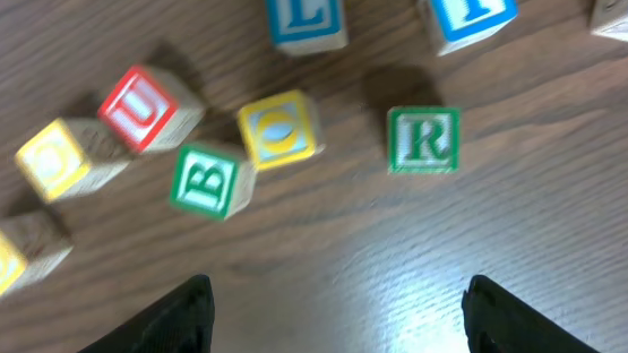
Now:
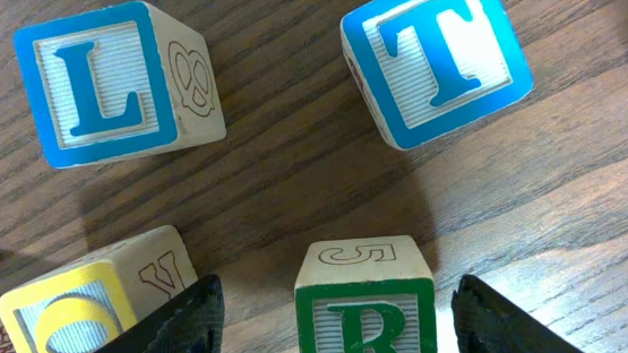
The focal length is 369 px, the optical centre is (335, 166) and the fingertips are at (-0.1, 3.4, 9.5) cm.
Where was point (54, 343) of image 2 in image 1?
[266, 133]
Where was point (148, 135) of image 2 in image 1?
[324, 29]
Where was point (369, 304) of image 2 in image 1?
[427, 119]
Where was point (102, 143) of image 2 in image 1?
[302, 31]
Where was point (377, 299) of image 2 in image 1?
[431, 115]
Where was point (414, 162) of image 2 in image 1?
[452, 66]
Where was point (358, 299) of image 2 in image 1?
[421, 116]
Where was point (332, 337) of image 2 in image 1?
[405, 137]
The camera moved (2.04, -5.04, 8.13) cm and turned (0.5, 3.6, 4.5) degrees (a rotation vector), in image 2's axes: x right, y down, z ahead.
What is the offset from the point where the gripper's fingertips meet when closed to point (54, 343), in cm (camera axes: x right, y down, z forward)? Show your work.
In image 1: (266, 133)
Lens distortion: small
With the camera's turn undone = (266, 133) rotated by (-0.5, -3.6, -4.5) degrees = (239, 142)
Shift in y = 142 - 343 = -201 px
Pixels from centre = 142 - 166 = -24 px
Depth = (focal length * move down - pixels from centre * move ahead) / shift = (369 * (-5.04) - (-24) * 8.13) / (-201) = (-1859.76 - (-195.12)) / (-201) = -1664.64 / (-201) = 8.3 cm
Right of the camera = (x - centre x) * depth / focal length = (54 - 335) * 8.3 / 369 = -6.3 cm
Down from the camera = (y - centre y) * depth / focal length = (343 - 166) * 8.3 / 369 = 4.0 cm
Offset = (right, down, depth) - fingertips = (-6.3, 4.0, 8.3) - (-0.1, 3.4, 9.5) = (-6.2, 0.6, -1.2) cm
Between the fingers? no
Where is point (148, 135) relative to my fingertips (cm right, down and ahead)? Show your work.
In image 1: (324, 29)
Lens distortion: small
With the camera's turn undone = (324, 29) rotated by (-0.5, -3.6, -4.5) degrees = (290, 34)
Shift in x = 290 - 148 = 142 px
Pixels from centre = 290 - 335 = -45 px
Depth = (focal length * move right - pixels from centre * move ahead) / shift = (369 * 2.04 - (-45) * 8.13) / 142 = (752.76 - (-365.85)) / 142 = 1118.61 / 142 = 7.9 cm
Right of the camera = (x - centre x) * depth / focal length = (148 - 335) * 7.9 / 369 = -4.0 cm
Down from the camera = (y - centre y) * depth / focal length = (135 - 166) * 7.9 / 369 = -0.7 cm
Offset = (right, down, depth) - fingertips = (-4.0, -0.7, 7.9) - (-0.1, 3.4, 9.5) = (-3.9, -4.1, -1.6) cm
Between the fingers? no
